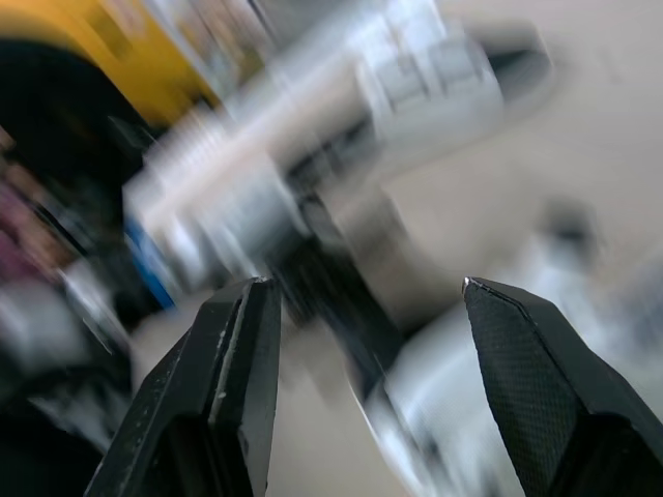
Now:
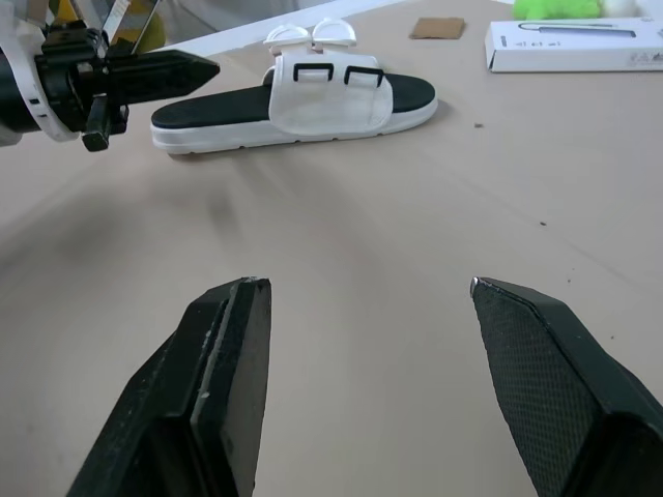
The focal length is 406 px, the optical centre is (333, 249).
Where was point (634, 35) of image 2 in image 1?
out of view
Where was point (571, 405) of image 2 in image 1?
on the gripper
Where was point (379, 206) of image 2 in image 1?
[503, 179]
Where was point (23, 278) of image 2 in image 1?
hidden
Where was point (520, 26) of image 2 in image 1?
out of view
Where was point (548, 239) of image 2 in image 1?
out of view
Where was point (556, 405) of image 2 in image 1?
on the gripper
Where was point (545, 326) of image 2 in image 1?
on the gripper
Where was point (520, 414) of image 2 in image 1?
on the gripper
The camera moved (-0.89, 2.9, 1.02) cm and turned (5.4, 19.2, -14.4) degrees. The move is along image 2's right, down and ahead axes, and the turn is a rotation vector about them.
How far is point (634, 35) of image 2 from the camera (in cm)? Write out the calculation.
Match in image 1: out of view, so can't triangulate
Depth ≈ 40.2 cm
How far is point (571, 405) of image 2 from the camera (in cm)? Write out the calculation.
Match in image 1: it moves with the camera, so can't triangulate
Depth ≈ 6.2 cm
